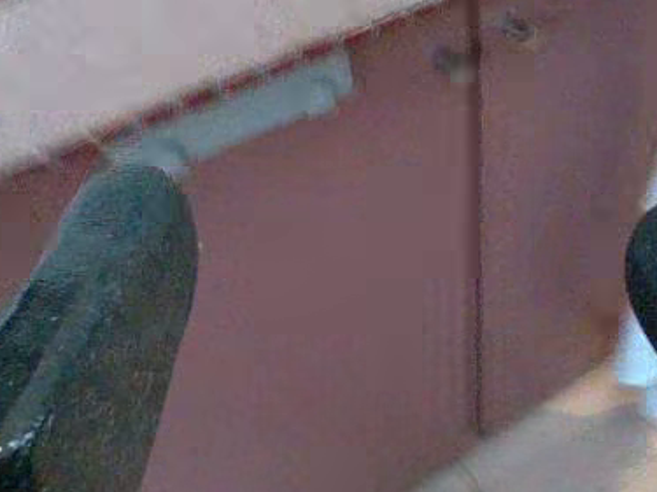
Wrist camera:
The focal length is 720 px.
Operator: Of point [402, 246] and point [491, 338], which sits deeper in the scene?
Robot: Point [491, 338].
Operator: Of point [461, 154] and point [246, 48], which sits deeper in the scene?
Robot: Point [461, 154].
Operator: Of point [142, 380] and point [498, 93], which sits deeper in the scene?
Robot: Point [498, 93].
Operator: How far away from the viewer does point [246, 154] sit?
Robot: 0.409 m.
Operator: Judging from the image, how far is point [402, 246] from point [491, 338]?
Robot: 0.233 m.
